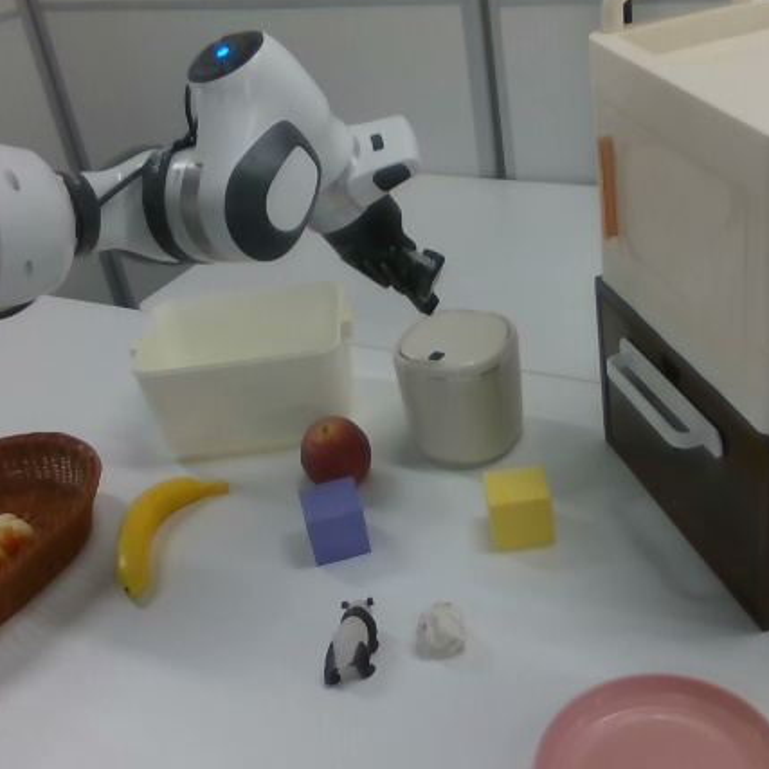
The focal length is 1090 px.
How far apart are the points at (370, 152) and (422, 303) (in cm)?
20.4
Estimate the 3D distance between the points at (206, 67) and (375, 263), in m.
0.27
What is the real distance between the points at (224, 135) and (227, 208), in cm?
5.8
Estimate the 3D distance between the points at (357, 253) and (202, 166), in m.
0.20
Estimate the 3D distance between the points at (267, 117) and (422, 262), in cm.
22.8
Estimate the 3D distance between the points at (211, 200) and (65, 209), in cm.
16.4
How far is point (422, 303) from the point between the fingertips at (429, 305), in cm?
2.3
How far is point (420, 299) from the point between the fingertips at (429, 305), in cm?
2.7
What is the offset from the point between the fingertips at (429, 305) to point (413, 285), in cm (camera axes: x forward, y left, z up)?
-5.2, 1.5, 1.4
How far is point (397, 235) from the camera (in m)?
1.02
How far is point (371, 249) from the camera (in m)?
1.01
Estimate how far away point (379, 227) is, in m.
1.00
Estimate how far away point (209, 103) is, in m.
0.85
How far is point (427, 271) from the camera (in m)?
1.04
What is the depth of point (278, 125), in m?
0.87
